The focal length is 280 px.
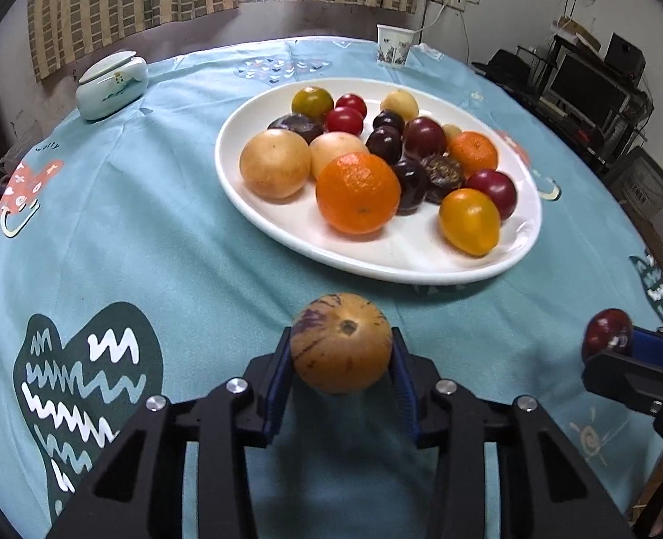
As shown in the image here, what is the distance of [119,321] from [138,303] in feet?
0.056

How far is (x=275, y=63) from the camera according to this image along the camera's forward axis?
0.374m

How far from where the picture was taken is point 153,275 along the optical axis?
0.144 m

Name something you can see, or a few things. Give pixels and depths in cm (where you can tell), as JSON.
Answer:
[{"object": "paper cup", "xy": [395, 45], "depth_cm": 37.0}, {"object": "white lidded ceramic jar", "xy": [112, 84]}, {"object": "tan striped fruit", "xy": [340, 342], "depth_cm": 9.8}, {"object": "white oval plate", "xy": [404, 251], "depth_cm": 16.2}]

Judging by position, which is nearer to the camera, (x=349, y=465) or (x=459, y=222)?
(x=349, y=465)

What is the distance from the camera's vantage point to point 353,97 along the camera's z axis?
0.220 metres

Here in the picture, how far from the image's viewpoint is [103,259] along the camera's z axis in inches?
5.76

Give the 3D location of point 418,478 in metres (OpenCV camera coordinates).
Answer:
(0.039, 0.097, 0.097)

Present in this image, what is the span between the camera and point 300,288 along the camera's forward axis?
0.149 meters

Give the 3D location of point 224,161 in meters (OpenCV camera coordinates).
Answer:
(-0.068, -0.067, 0.155)

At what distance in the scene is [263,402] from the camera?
7.6cm

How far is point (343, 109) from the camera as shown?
0.671ft

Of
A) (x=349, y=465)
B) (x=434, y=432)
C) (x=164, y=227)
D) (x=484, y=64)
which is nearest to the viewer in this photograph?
(x=434, y=432)

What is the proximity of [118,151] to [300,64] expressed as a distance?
32.1 cm

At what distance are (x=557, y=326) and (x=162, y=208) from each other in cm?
29.8

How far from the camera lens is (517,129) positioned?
0.304m

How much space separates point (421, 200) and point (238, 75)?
0.373 metres

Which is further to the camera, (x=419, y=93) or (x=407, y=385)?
(x=419, y=93)
